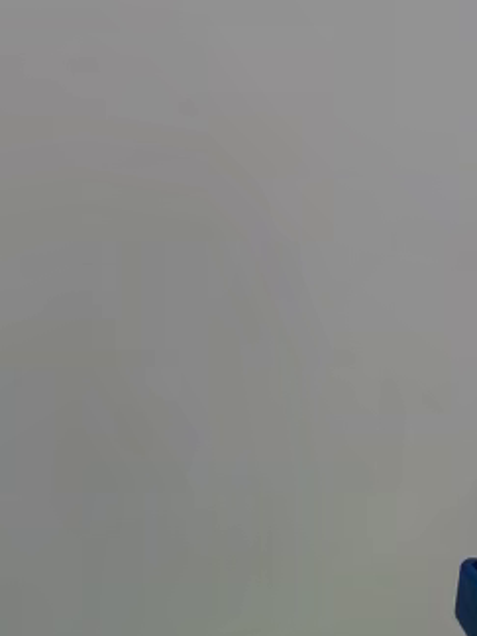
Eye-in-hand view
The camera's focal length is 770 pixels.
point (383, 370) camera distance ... 34cm
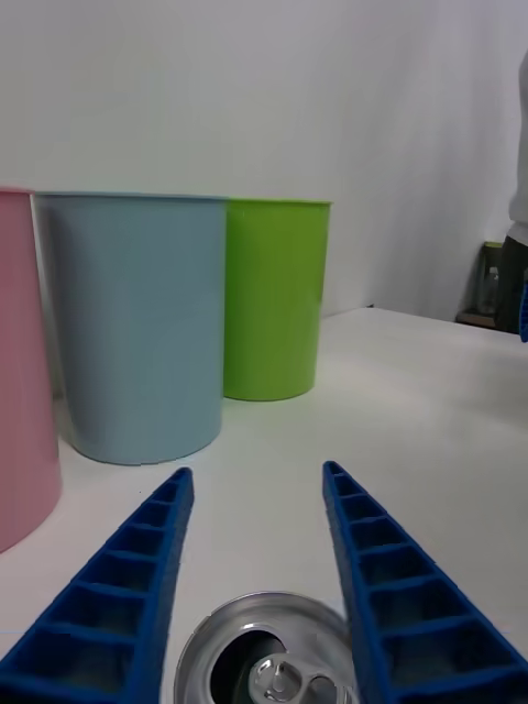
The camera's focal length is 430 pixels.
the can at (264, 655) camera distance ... 12cm
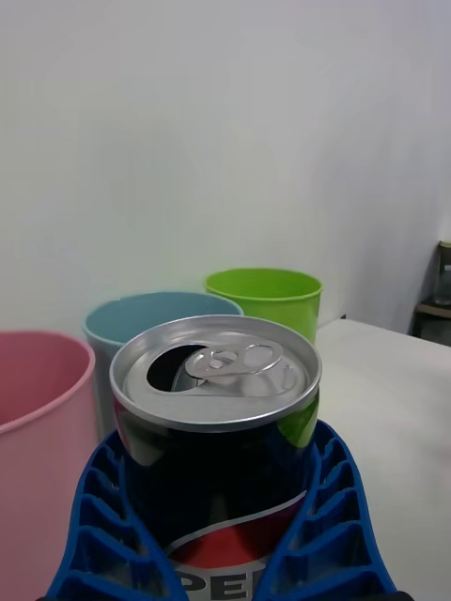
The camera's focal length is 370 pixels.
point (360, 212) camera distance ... 92cm
